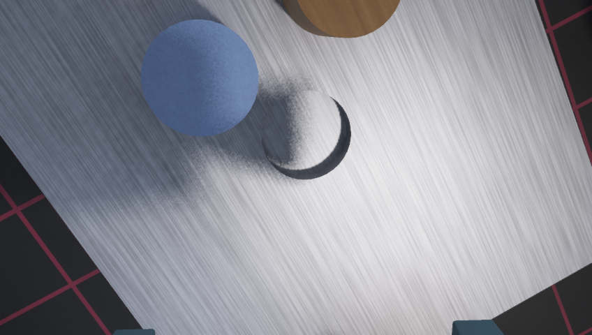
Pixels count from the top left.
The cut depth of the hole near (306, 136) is 0.6 cm.
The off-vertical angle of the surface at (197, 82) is 90°.
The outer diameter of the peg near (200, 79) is 3.1 cm.
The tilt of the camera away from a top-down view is 18°.
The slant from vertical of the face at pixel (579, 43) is 90°.
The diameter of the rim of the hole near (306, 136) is 3.1 cm.
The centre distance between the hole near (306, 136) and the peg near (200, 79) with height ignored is 4.0 cm.
